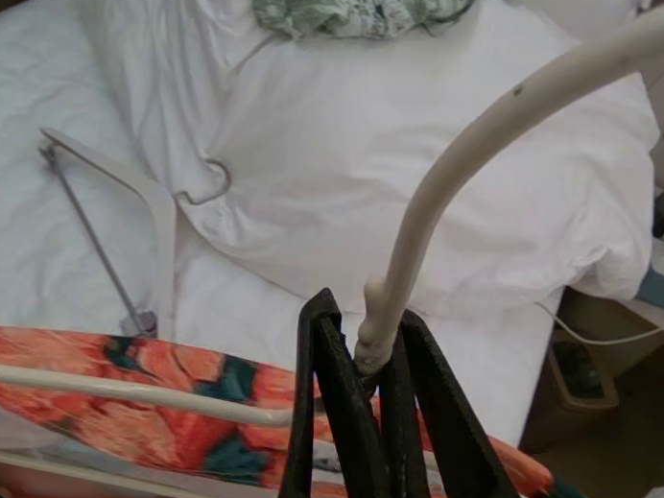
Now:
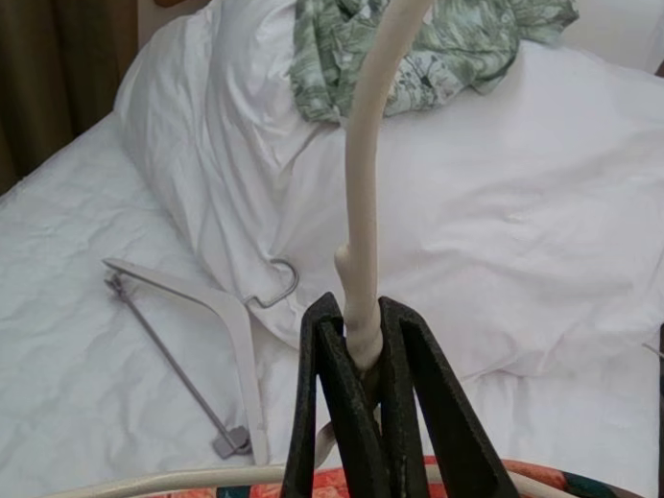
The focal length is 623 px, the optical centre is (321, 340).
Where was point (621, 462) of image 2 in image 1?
[499, 408]
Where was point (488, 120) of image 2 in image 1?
[434, 62]
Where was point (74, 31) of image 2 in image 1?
out of view
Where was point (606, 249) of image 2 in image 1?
[519, 207]
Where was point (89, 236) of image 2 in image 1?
[30, 102]
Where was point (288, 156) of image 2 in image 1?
[237, 59]
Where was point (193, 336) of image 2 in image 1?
[119, 219]
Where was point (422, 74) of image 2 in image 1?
[377, 2]
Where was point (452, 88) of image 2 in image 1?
[404, 23]
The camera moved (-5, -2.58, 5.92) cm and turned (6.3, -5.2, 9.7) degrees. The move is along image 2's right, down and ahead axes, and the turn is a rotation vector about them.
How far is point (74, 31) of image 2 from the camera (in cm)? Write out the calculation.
In image 1: out of view, so can't triangulate
Depth ≈ 180.0 cm
